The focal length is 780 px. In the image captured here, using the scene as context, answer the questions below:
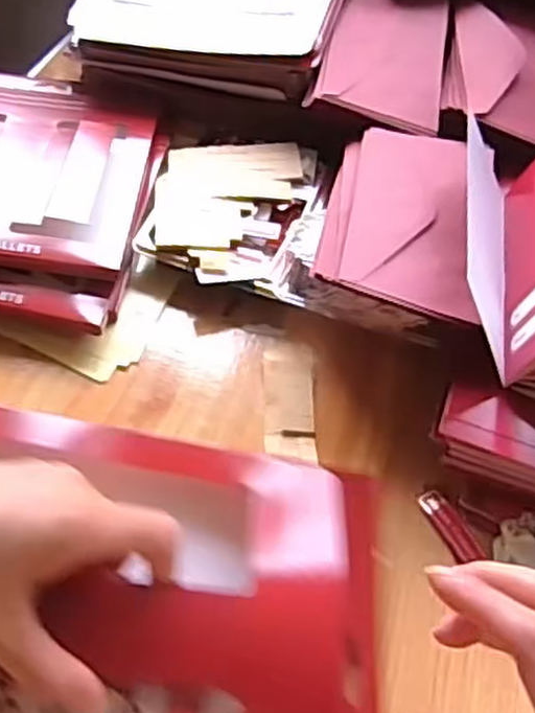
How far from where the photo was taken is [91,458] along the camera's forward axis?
396 mm

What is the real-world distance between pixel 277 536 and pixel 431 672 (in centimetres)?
10.6

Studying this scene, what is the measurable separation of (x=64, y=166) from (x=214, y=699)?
369 millimetres

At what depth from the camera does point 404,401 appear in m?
0.511

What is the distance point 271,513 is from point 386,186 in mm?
240

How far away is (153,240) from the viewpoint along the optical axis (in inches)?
21.05

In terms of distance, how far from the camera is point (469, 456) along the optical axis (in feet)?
1.541

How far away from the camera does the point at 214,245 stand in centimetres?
53.5

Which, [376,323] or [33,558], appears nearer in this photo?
[33,558]

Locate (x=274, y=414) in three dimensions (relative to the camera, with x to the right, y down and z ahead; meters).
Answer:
(0.004, 0.034, 0.490)

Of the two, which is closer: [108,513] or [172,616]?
[108,513]

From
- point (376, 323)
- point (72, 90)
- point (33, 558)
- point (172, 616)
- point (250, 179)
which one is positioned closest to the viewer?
point (33, 558)

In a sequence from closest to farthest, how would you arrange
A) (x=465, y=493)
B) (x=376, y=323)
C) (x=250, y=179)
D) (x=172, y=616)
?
(x=172, y=616)
(x=465, y=493)
(x=376, y=323)
(x=250, y=179)

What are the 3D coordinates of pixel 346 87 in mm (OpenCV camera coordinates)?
(60, -203, 571)

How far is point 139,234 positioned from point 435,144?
22.6 cm

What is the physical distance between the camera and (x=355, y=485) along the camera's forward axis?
18.01 inches

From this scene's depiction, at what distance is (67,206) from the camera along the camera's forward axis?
52.7 cm

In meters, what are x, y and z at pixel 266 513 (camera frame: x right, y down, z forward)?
(-0.001, 0.075, 0.395)

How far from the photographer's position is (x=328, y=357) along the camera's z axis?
52.0 centimetres

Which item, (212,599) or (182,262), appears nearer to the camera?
(212,599)

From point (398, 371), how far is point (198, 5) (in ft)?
1.122

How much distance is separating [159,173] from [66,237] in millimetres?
106

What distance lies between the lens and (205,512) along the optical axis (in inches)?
15.37
